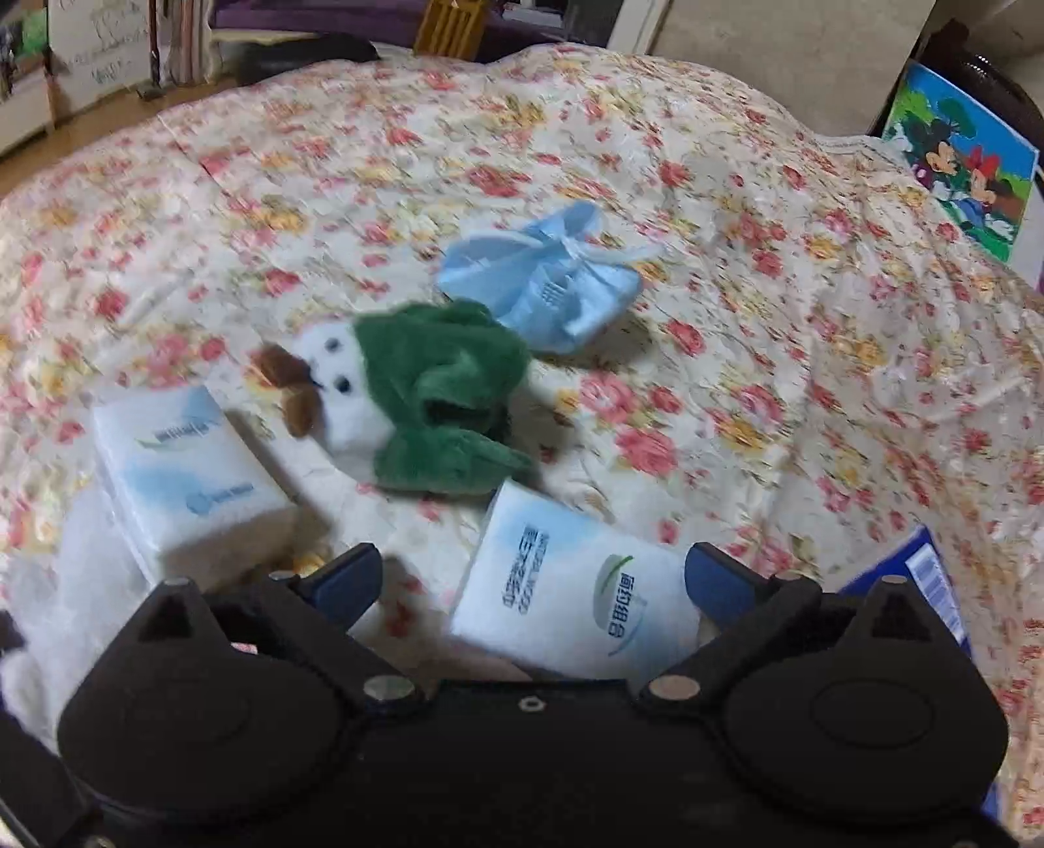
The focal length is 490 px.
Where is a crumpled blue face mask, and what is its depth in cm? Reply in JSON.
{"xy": [541, 280], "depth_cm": 18.9}
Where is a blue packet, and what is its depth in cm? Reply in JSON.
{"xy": [927, 575], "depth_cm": 11.7}
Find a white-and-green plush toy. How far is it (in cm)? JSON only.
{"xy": [417, 397], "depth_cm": 13.9}
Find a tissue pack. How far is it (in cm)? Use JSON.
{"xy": [189, 477], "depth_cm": 12.2}
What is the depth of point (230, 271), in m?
0.220
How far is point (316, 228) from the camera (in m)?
0.251
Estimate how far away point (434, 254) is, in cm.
25.3
